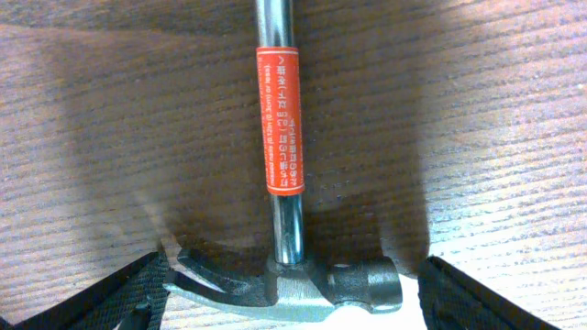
What's the camera depth reading for the hammer? I need it in centimeters.
8.2

How far left or right should I steer the arm to line up with the hammer? I need it in centimeters.
0.3 right

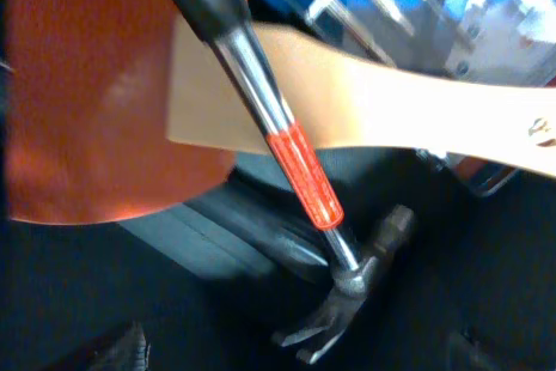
What's the camera depth reading for the hammer? I need it in centimeters.
7.9

How far left or right should I steer the arm to line up with the hammer? I need it in centimeters.
1.3 left

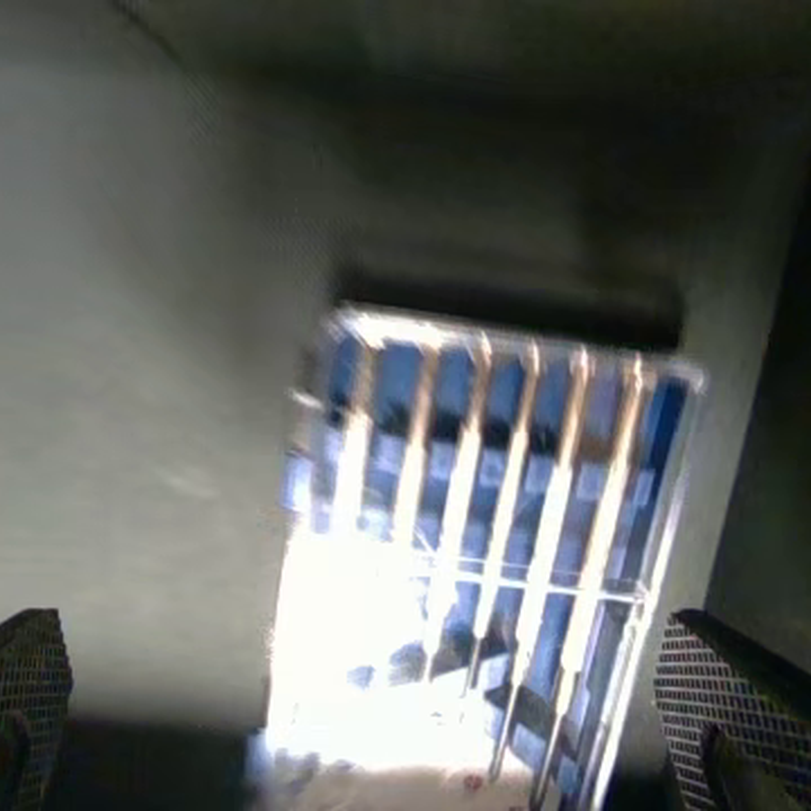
What's the camera depth reading for the screwdriver seen at (557, 494)? I need it in centimeters.
14.9

How far left or right should I steer the arm to line up with the screwdriver seen at (557, 494)? I need it in centimeters.
4.0 right

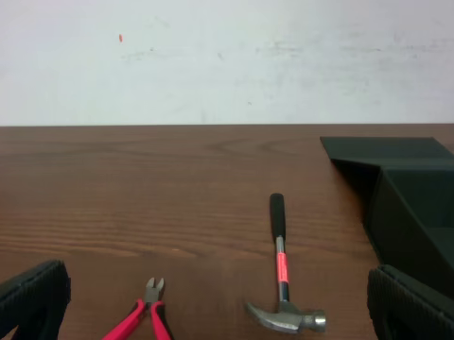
What's the camera depth reading for the pliers? I need it in centimeters.
26.6

How far left or right should I steer the arm to line up with the pliers? I need it in centimeters.
5.8 left

